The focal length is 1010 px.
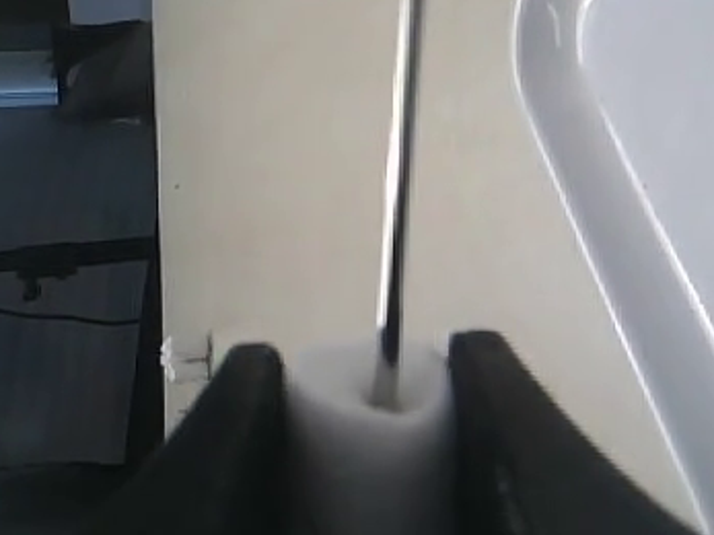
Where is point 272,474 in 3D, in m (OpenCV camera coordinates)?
(-0.009, 0.021, 0.111)

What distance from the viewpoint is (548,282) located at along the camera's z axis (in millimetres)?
270

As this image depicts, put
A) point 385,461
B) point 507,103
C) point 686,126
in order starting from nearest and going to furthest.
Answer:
point 385,461 < point 686,126 < point 507,103

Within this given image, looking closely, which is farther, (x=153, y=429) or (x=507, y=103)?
(x=153, y=429)

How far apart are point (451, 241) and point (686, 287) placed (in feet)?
0.381

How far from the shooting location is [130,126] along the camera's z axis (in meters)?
1.938

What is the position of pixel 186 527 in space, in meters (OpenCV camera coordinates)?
(-0.013, 0.020, 0.082)

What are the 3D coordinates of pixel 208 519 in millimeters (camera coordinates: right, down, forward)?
(-12, 20, 83)

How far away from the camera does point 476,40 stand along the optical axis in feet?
0.984

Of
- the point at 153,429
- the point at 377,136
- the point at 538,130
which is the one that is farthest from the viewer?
the point at 153,429

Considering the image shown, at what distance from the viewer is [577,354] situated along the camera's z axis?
0.260 m

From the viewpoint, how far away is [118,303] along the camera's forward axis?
1713 mm

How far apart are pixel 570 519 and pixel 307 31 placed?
39.5 centimetres

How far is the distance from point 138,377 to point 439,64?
60.48 inches

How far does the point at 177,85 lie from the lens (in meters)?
0.754

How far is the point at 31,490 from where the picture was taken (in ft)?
6.492

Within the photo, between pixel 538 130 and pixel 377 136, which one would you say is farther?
pixel 377 136

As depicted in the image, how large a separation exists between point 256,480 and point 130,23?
1698 millimetres

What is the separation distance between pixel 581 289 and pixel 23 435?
5.613 feet

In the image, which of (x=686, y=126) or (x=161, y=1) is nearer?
(x=686, y=126)

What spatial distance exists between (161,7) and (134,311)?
98.2 cm

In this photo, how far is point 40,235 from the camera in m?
1.719

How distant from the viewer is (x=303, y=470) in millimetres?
106
